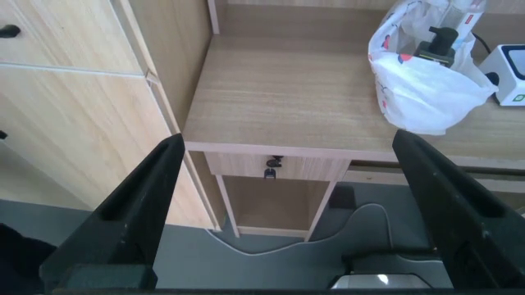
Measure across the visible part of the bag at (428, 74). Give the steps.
True span ≈ 23.7 cm
Endpoints: (385, 17), (461, 119)
Apparent span = √((461 - 385)² + (119 - 17)²) = 127 px
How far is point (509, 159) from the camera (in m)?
0.472
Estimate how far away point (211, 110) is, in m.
0.528
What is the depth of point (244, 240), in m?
1.105
